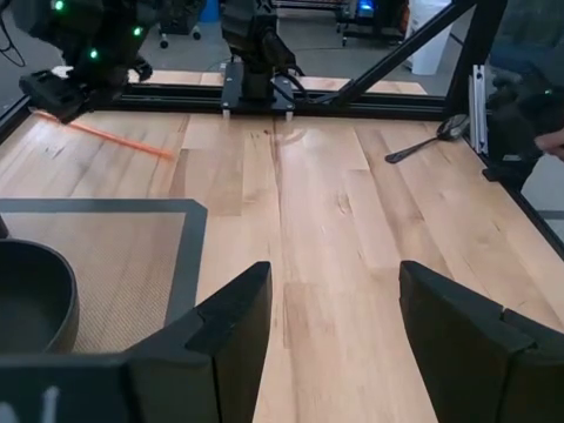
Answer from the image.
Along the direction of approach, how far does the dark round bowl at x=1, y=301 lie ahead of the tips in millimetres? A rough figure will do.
about 170 millimeters
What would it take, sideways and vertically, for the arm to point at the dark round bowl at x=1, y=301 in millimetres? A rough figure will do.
261 millimeters left / 118 millimeters down
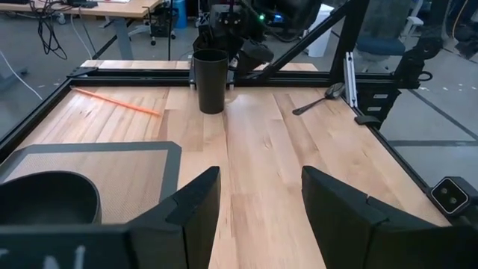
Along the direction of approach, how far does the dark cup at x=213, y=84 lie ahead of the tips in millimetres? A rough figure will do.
about 436 millimeters
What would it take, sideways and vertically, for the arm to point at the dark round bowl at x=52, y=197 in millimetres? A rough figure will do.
257 millimeters left / 126 millimeters down
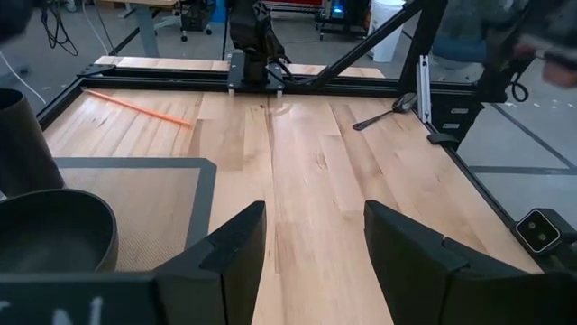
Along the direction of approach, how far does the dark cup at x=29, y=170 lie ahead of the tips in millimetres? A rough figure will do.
about 229 millimeters
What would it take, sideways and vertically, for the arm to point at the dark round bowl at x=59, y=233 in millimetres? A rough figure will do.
261 millimeters left / 120 millimeters down
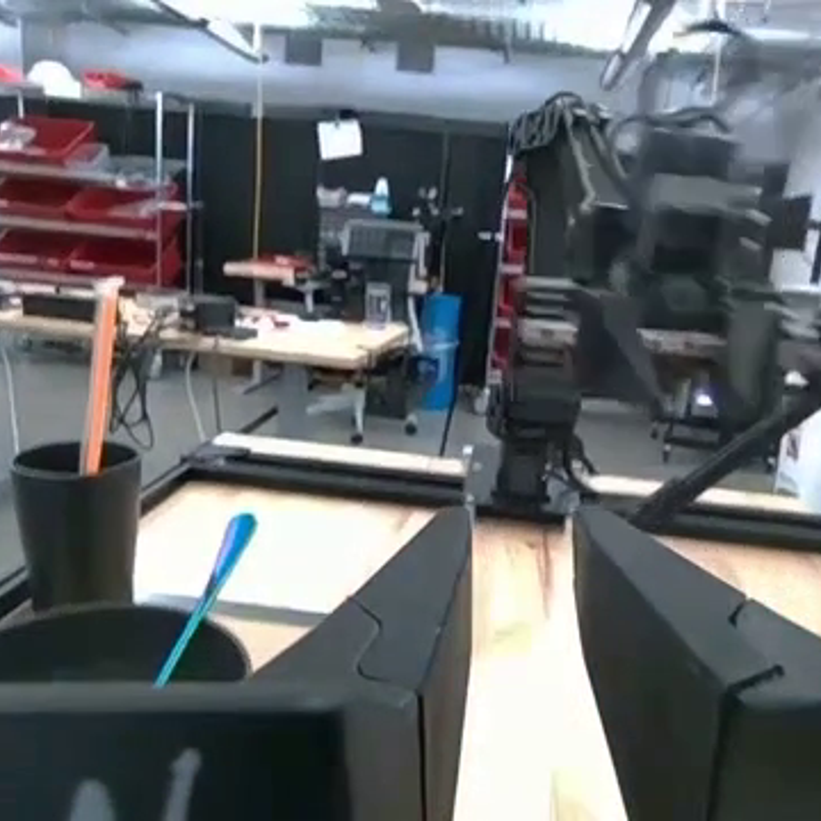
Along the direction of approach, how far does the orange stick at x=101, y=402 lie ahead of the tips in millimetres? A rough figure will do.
about 303 millimeters
